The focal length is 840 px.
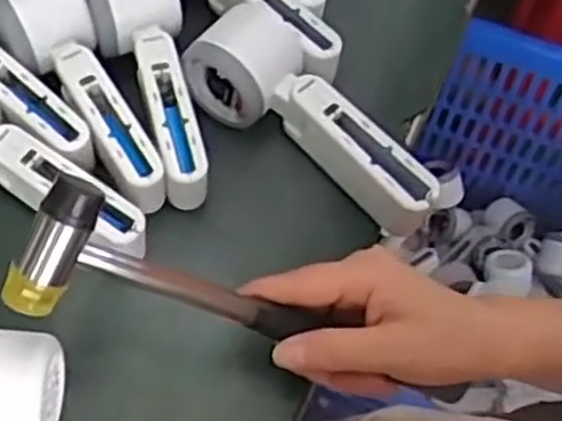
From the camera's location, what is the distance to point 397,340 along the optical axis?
1.301 ft

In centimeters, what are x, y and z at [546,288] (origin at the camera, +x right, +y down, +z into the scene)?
(36.4, 10.7, 119.2)

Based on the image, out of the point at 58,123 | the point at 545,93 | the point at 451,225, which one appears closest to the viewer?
the point at 58,123

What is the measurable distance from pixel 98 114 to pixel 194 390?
16.2cm

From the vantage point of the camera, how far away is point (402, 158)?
18.36 inches

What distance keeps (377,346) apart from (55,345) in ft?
0.514

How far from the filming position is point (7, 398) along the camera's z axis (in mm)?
390

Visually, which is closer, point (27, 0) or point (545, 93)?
point (27, 0)

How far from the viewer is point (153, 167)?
45.5cm

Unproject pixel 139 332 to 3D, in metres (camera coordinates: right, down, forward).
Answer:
(-0.076, 0.066, 0.449)

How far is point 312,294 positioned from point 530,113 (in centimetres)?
78.8

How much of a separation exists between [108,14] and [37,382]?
0.225 m

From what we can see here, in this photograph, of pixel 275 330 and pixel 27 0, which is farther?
pixel 27 0

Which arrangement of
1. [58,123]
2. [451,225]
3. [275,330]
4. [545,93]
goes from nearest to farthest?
[275,330], [58,123], [545,93], [451,225]

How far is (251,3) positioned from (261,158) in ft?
0.313

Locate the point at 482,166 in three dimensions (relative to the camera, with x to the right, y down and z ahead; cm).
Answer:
(29.1, -6.4, 123.8)

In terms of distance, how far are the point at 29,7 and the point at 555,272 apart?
0.895 metres

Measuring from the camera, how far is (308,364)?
404 millimetres

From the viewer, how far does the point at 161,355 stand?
449mm

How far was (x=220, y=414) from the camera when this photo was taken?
1.448 feet

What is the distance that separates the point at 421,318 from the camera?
40.3 cm

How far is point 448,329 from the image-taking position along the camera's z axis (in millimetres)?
405
